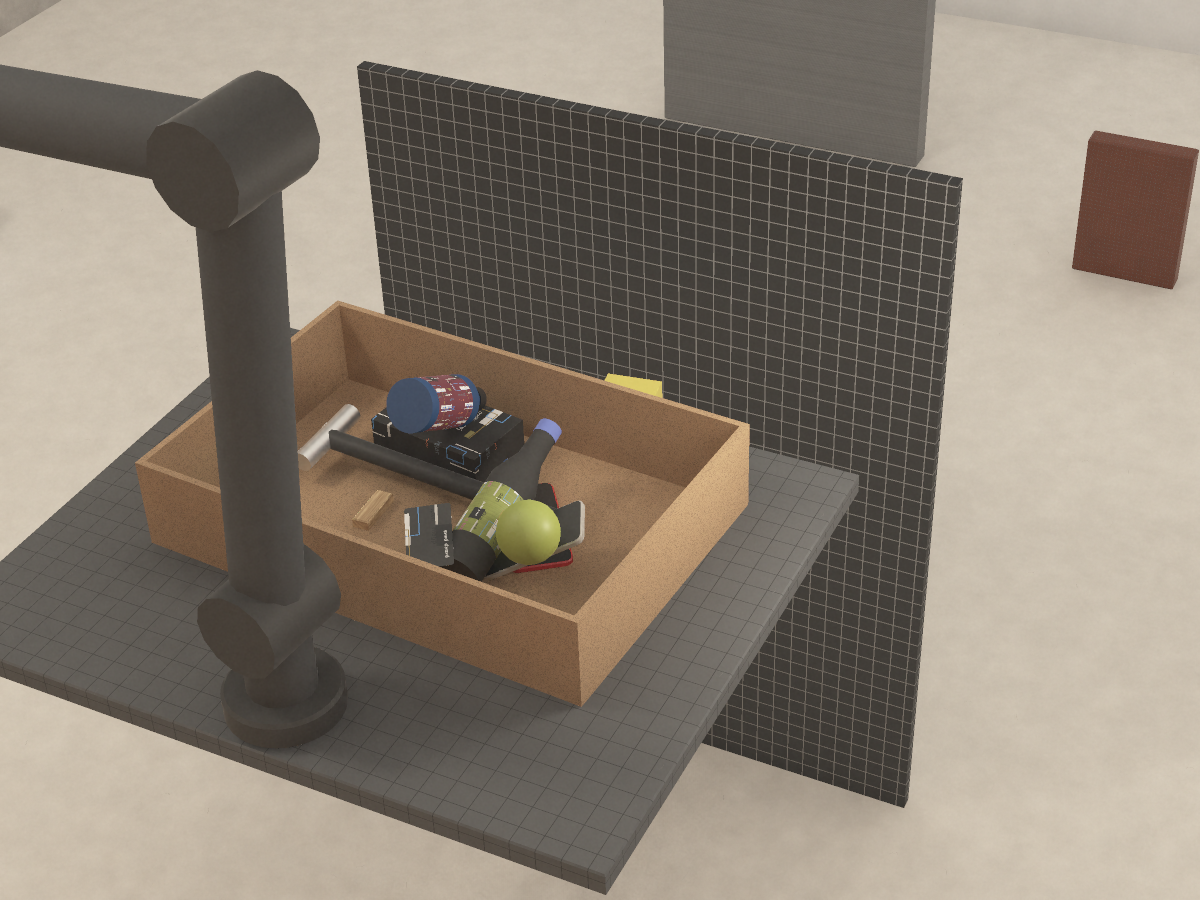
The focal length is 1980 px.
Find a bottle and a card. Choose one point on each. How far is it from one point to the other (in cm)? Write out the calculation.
Bottle: at (434, 403), depth ≈ 233.2 cm
Card: at (430, 534), depth ≈ 226.3 cm
Difference across the image ≈ 15.1 cm
Depth difference = 233.2 − 226.3 = 6.9 cm
Total distance = √(difference across the image² + depth difference²) = √(15.1² + 6.9²) = 16.6 cm
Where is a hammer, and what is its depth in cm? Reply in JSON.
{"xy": [380, 456], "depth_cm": 243.4}
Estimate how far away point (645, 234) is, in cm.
277.0
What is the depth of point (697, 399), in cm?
289.4
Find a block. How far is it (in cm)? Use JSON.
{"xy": [372, 510], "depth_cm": 239.0}
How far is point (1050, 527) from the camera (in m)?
3.736
